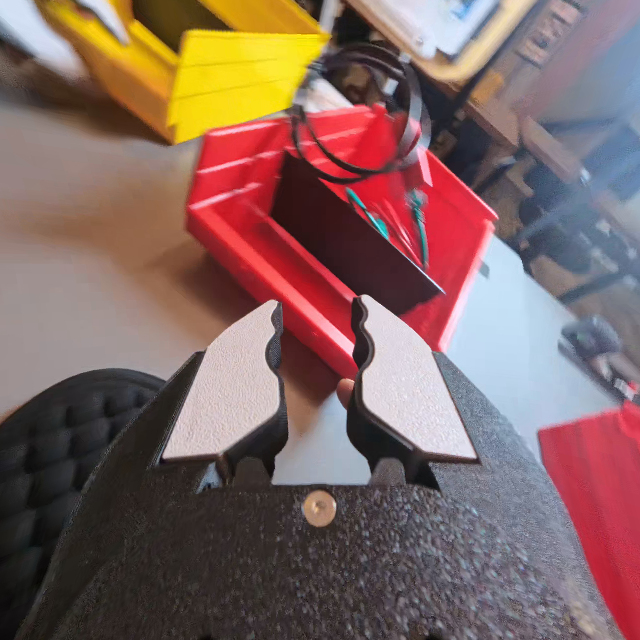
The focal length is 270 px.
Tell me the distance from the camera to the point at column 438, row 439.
6.5 centimeters

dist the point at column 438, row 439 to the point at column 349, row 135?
35.9 centimeters

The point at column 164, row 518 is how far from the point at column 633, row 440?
42.2 centimeters

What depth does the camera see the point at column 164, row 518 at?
4.8 centimeters

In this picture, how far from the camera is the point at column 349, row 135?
32.2 centimeters

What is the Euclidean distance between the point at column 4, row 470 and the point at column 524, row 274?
74.7 centimeters

